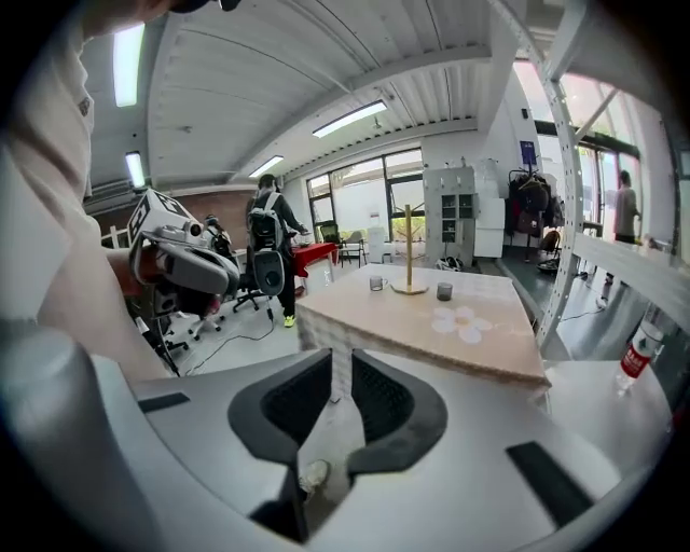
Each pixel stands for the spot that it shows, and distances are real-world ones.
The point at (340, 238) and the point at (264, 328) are 319.4 cm apart.
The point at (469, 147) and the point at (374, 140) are 197.0 cm apart.
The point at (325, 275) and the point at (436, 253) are 218.5 cm apart.
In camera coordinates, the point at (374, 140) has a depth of 301.4 cm.
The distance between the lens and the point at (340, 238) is 441.3 cm.
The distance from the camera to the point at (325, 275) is 308.3 cm.
